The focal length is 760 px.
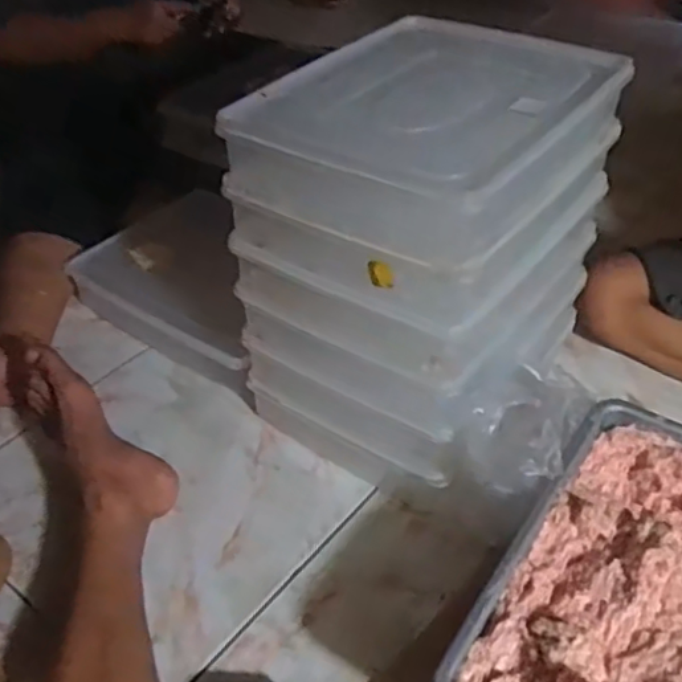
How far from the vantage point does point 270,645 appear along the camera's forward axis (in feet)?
2.341

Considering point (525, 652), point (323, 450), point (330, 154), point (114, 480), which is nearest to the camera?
point (525, 652)

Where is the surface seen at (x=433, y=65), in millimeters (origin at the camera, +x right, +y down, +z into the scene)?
(96, -285, 794)

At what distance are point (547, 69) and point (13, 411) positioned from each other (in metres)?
0.729

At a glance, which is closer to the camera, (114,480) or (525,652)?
(525,652)

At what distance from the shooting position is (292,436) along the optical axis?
915 millimetres

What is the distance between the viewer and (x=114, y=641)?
0.651m

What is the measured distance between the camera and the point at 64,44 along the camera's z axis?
1.562 m

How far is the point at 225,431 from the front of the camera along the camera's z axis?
0.920m

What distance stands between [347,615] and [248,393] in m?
0.306

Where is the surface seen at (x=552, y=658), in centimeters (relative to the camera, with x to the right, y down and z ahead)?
(15.7, 23.5, 56.6)

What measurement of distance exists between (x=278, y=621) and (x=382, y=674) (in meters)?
0.110

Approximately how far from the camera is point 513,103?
2.460 ft

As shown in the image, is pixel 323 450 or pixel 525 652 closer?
pixel 525 652

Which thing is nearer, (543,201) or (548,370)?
(543,201)

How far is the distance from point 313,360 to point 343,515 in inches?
6.87

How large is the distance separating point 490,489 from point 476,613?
0.470 feet

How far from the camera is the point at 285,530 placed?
82.3cm

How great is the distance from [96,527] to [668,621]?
0.504 meters

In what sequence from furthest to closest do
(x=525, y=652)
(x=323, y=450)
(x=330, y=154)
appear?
1. (x=323, y=450)
2. (x=330, y=154)
3. (x=525, y=652)

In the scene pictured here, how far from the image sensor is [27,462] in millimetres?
916

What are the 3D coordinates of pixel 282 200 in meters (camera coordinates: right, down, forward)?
(-0.053, -0.127, 0.692)

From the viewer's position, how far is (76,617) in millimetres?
649
